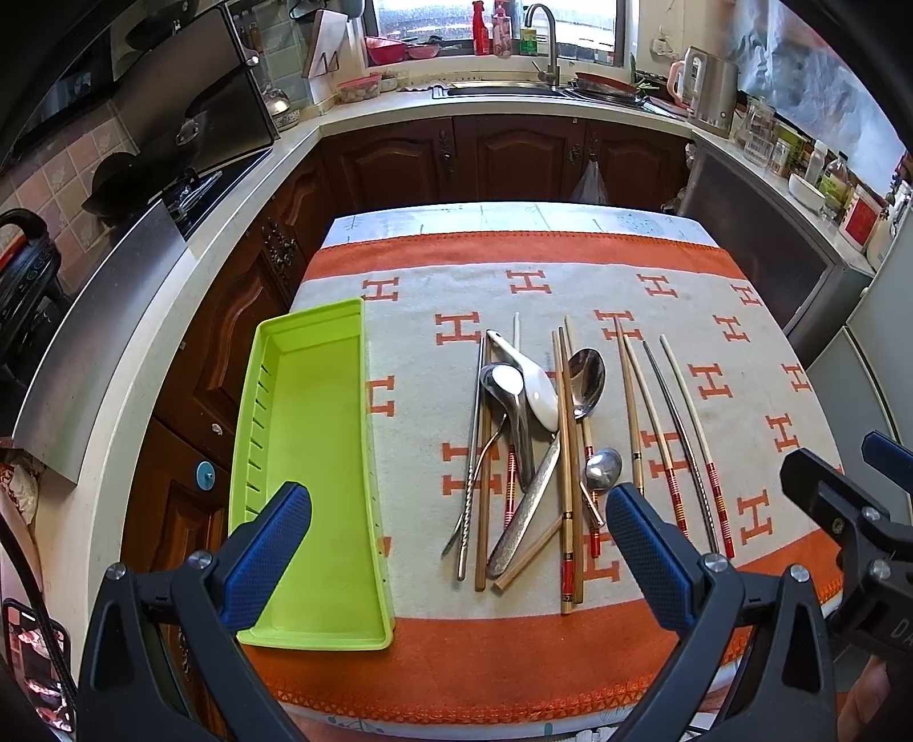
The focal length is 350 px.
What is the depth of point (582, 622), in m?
0.20
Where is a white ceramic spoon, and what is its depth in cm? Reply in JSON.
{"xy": [537, 384], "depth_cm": 28.4}
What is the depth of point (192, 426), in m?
0.34
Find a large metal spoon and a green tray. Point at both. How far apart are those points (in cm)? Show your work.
Large metal spoon: pixel (502, 379), depth ≈ 29.4 cm
Green tray: pixel (306, 418), depth ≈ 30.9 cm
Offset across the image ≈ 18.3 cm
Depth offset = 30.9 − 29.4 = 1.5 cm
Straight-line distance = √(offset across the image² + depth offset²) = √(18.3² + 1.5²) = 18.4 cm
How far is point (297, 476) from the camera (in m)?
0.28
